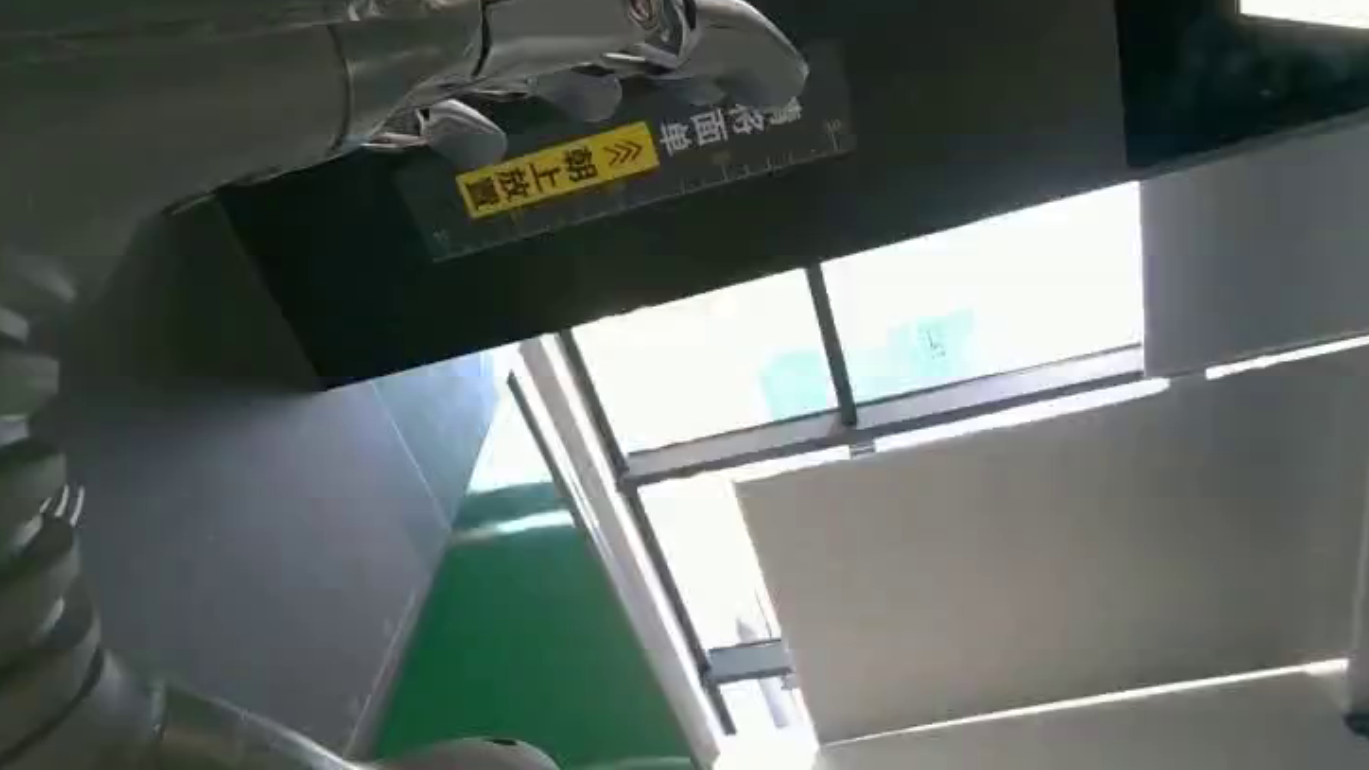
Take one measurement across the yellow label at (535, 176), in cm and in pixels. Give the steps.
True span: about 8.6 cm
Edge pixels: (463, 198), (654, 142)
Apparent span = sqrt((654 - 463)^2 + (198 - 142)^2) = 199 px
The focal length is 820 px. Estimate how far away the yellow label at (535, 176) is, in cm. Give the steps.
Depth = focal length * true span / apparent span = 820 * 8.6 / 199 = 35.4 cm
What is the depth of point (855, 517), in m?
2.408
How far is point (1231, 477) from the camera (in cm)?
231.8
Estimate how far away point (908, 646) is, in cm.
257.7
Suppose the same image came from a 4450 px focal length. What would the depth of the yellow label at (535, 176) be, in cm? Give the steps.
Depth = focal length * true span / apparent span = 4450 * 8.6 / 199 = 192.3 cm
